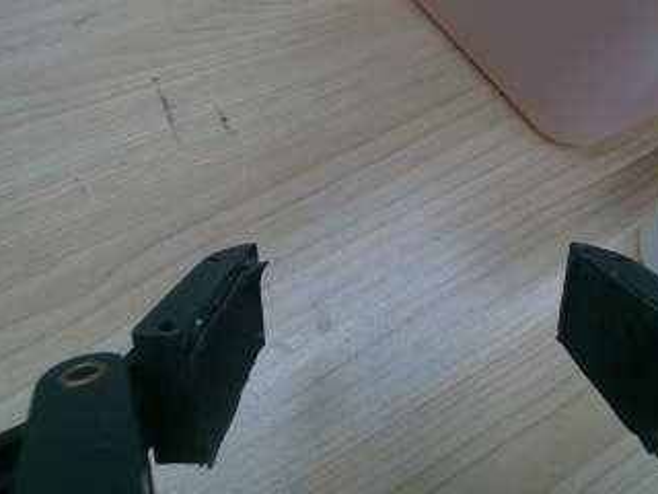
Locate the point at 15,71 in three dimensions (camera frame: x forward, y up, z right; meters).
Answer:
(0.218, 0.081, -0.144)

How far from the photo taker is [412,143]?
18.6cm

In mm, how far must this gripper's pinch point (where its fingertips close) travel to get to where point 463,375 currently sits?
56

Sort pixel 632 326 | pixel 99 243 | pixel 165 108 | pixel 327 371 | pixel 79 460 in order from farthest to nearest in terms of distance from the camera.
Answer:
pixel 165 108, pixel 99 243, pixel 327 371, pixel 632 326, pixel 79 460

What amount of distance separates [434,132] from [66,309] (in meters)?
0.16

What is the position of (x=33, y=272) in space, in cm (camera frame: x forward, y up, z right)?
(17.6, -1.0, -11.0)

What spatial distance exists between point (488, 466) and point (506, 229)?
84 mm

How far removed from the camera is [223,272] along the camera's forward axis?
87 mm

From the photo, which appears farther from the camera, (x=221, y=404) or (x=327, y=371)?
(x=327, y=371)

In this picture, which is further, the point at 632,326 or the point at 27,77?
the point at 27,77

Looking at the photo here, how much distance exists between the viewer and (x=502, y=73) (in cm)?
18.5

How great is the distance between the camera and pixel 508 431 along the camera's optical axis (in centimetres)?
13.9

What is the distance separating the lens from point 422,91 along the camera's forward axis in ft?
0.65

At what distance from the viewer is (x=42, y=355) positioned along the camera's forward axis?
0.16m

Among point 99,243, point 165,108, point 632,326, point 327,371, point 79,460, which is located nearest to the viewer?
point 79,460

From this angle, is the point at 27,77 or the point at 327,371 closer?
the point at 327,371

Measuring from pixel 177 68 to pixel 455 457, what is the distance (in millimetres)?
199

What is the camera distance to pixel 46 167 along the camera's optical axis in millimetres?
195

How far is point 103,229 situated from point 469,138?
15.2 cm

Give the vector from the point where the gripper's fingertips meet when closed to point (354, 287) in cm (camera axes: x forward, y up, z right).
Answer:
(5.1, -0.7, -1.0)

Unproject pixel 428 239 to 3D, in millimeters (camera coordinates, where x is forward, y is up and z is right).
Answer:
(168, 3, 38)

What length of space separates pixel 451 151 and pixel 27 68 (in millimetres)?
198

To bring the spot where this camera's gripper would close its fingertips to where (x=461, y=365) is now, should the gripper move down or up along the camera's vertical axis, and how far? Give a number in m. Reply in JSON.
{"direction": "down", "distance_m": 0.033}

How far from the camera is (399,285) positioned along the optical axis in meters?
0.16

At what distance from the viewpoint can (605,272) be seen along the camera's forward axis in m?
0.08

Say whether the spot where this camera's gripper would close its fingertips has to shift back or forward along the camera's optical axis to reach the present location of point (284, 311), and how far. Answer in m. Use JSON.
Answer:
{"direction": "forward", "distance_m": 0.049}

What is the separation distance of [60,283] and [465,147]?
6.54 inches
